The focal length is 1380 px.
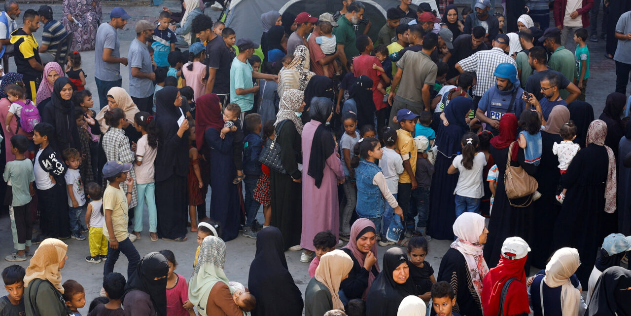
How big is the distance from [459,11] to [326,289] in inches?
794

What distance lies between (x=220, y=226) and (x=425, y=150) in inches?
96.3

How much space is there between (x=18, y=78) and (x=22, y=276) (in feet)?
22.9

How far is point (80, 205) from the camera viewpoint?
49.1 ft

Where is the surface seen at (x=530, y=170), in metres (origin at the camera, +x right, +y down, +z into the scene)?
(2.08, 0.12, 13.33)

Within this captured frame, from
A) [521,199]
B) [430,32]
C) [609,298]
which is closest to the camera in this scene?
[609,298]

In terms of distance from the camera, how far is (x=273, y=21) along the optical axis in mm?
21172

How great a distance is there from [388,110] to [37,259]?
9443 mm

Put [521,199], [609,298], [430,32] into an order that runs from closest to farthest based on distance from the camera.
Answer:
1. [609,298]
2. [521,199]
3. [430,32]

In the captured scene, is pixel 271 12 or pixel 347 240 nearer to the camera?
pixel 347 240

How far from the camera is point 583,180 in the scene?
43.7 ft

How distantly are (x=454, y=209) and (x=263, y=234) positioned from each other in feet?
17.3

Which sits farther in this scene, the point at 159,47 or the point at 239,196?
the point at 159,47

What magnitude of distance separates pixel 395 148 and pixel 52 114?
378cm

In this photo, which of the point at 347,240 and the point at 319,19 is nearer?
the point at 347,240

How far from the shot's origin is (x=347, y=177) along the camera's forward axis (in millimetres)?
15039

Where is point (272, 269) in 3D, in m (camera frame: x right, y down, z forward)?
(-0.32, 0.83, 10.36)

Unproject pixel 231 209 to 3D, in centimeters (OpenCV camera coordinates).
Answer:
(-94, 57, 1551)

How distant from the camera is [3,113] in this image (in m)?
15.6

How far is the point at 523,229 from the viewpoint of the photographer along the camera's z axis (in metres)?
13.7

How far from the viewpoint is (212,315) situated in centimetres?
1028

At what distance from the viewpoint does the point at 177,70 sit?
19.0m

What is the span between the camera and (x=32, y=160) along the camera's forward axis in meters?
15.6
